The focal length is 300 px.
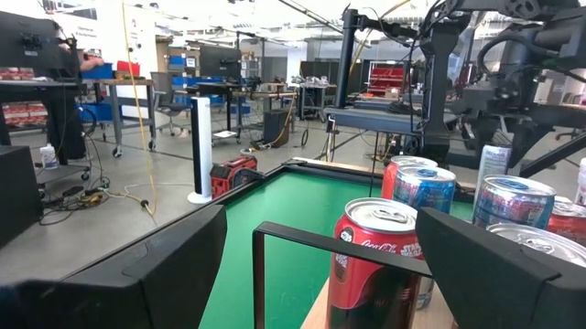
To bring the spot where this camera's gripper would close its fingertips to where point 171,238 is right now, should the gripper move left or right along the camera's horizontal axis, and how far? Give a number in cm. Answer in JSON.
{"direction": "left", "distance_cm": 4.2}

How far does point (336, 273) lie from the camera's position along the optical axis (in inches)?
8.05

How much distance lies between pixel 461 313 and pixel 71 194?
2835mm

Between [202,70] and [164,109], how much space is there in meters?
0.85

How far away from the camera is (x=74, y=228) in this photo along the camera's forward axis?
6.247 ft

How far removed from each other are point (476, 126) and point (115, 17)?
466.7cm

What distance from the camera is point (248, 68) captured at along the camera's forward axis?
476.1cm

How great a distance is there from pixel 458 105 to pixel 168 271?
581mm

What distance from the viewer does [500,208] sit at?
22.3cm

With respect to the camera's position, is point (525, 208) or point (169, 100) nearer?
point (525, 208)

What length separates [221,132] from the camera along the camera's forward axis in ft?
13.70

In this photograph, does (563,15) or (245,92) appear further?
(245,92)

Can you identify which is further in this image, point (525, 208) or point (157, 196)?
point (157, 196)

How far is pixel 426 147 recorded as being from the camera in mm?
696

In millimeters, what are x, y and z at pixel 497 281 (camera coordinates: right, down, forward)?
(49, 28, 71)

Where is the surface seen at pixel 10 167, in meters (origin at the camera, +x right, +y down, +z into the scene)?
(-1.639, 0.003, 1.688)

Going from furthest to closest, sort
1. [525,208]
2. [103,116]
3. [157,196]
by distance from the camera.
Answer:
[103,116]
[157,196]
[525,208]

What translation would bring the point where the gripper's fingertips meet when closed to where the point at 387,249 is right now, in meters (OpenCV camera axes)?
(0.047, 0.031, 0.072)

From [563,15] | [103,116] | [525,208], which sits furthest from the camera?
[103,116]

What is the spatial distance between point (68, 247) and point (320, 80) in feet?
12.59

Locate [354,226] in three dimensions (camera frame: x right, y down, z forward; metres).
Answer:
(0.038, 0.038, 0.191)

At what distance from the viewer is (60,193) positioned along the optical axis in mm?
2338

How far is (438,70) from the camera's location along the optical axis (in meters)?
0.67

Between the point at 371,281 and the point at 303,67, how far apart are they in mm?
4757

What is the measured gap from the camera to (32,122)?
3350 millimetres

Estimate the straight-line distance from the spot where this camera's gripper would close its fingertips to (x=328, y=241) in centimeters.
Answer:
4.1

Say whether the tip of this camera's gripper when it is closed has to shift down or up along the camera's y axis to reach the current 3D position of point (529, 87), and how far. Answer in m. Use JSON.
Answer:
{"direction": "up", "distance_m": 0.138}
